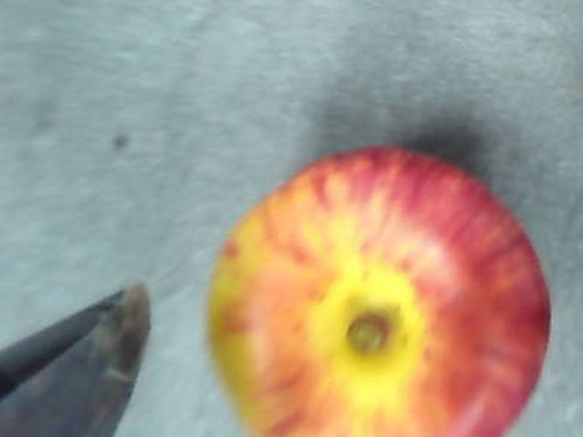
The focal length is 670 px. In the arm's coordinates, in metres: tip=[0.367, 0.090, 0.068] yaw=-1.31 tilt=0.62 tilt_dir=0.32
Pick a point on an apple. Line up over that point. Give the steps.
Apple: at (380, 318)
Going straight down, the gripper lands at: (385, 302)
Offset right in the picture ≈ 0.000 m
Offset up in the picture ≈ -0.003 m
Picture right, in the arm's axes = (cos(yaw), sin(yaw)) = (cos(-1.31), sin(-1.31)) = (0.258, -0.966)
Picture up, in the arm's axes = (-sin(yaw), cos(yaw)) = (0.966, 0.258)
Move = offset right × picture right + offset up × picture up = 0.000 × (0.258, -0.966) + (-0.003) × (0.966, 0.258) = (-0.003, -0.001) m
Goal = tip + move = (0.367, 0.090) + (-0.003, -0.001) = (0.364, 0.089) m
Distance to move = √((-0.003)² + (-0.001)²) = 0.003 m
Lined up already (within 0.02 m)? 0.003 < 0.02, so yes
